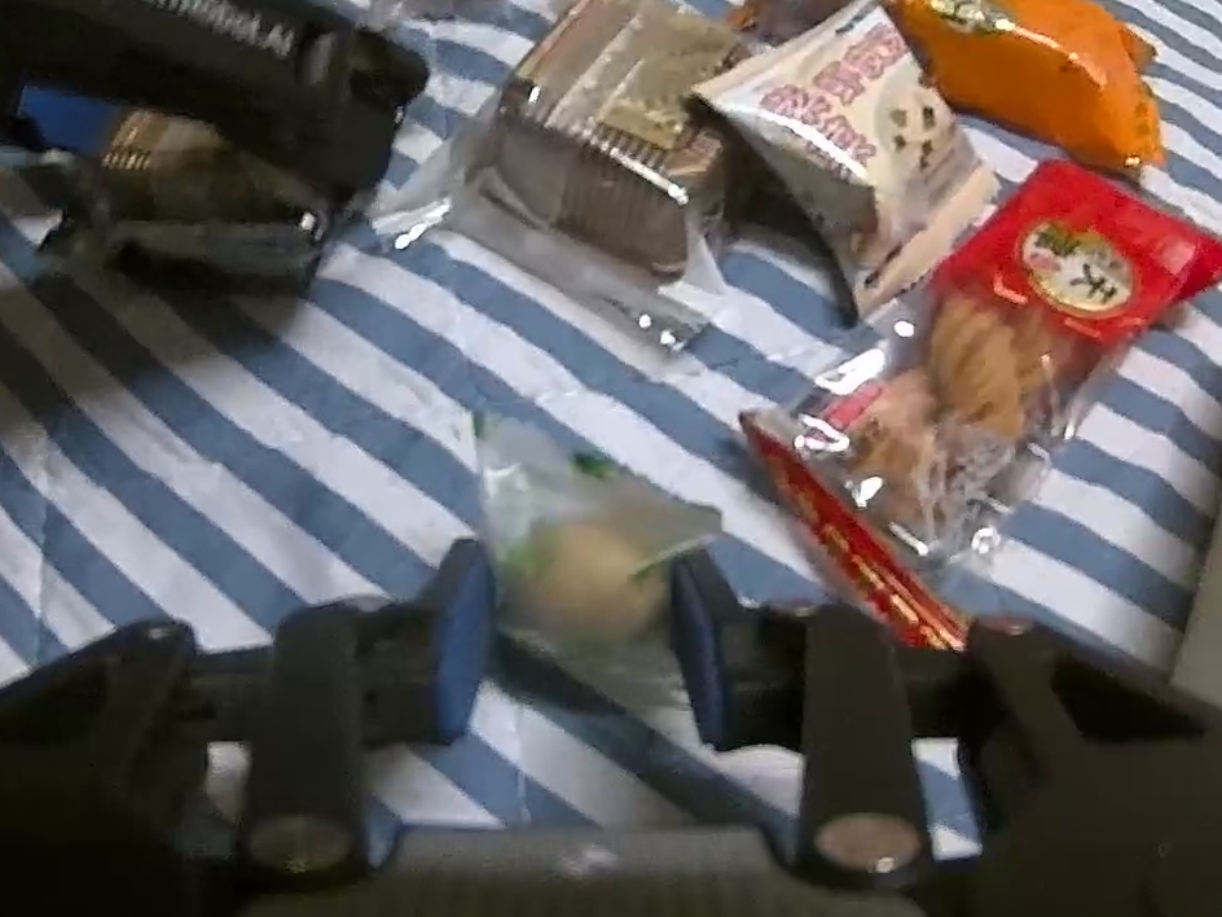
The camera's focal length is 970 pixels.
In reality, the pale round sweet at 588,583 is 2.0 centimeters wide.
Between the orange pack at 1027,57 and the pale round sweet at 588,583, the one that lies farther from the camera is the orange pack.
